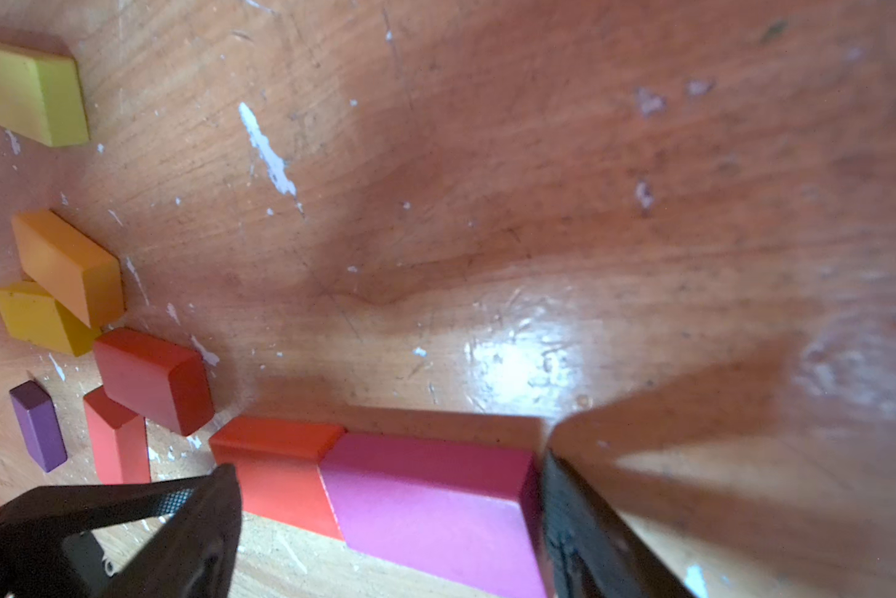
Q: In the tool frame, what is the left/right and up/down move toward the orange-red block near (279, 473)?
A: 0.036 m to the left, 0.028 m down
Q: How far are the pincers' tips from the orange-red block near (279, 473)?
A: around 0.052 m
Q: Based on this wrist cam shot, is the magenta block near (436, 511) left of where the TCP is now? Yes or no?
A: no
